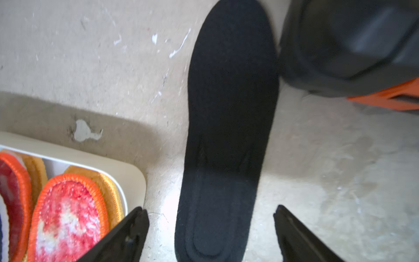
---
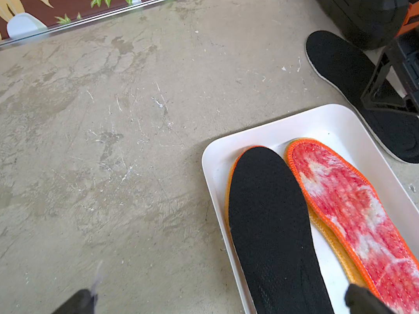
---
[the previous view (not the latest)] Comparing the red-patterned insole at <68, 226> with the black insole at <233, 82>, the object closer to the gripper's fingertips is the black insole.
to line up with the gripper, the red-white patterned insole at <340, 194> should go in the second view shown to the left.
